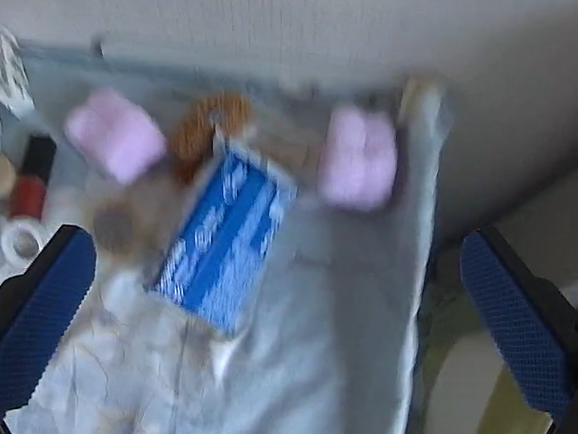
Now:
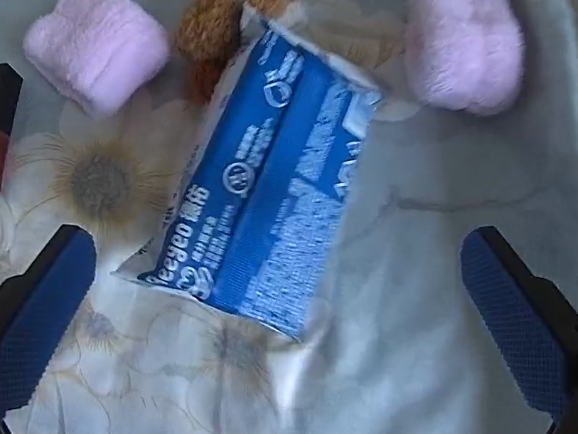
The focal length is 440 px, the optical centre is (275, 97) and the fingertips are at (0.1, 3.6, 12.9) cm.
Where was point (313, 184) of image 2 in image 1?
[246, 244]
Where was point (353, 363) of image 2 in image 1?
[262, 355]
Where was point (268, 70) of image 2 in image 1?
[226, 176]
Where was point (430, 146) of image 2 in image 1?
[326, 226]
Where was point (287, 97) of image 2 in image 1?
[235, 195]
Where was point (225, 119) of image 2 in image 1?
[198, 201]
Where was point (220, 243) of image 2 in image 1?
[189, 273]
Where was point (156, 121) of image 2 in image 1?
[153, 192]
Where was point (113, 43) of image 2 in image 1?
[128, 138]
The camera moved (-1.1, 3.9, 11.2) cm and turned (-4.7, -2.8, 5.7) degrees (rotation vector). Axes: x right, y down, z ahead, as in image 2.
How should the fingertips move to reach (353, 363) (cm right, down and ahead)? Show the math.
In image 1: (262, 355)
Lens distortion: too large to triangulate
Estimated depth ≈ 14.5 cm
Right of the camera ≈ 3.0 cm
Down from the camera ≈ 10.2 cm
Offset = (right, down, depth) - fingertips = (3.0, 10.2, 14.5) - (0.1, 3.6, 12.9) = (2.9, 6.6, 1.6) cm
Is that point where the fingertips would close? no
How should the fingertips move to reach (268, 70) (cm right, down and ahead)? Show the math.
In image 1: (226, 176)
Lens distortion: small
Without the rotation = (226, 176) rotated by (4.7, 2.8, -5.7) degrees = (254, 142)
Disparity in y = 142 - 70 = 72 px
Pixels from centre = 142 - 97 = 45 px
Depth = (focal length × move down - pixels from centre × move ahead) / disparity = (440 × 3.9 - 45 × 11.2) / 72 = (1716 - 504) / 72 = 1212 / 72 = 16.8 cm
Right of the camera = (x - centre x) × depth / focal length = (268 - 275) × 16.8 / 440 = -0.3 cm
Down from the camera = (y - centre y) × depth / focal length = (70 - 97) × 16.8 / 440 = -1.0 cm
Offset = (right, down, depth) - fingertips = (-0.3, -1.0, 16.8) - (0.1, 3.6, 12.9) = (-0.4, -4.6, 3.9) cm
Is that point where the fingertips would close? no
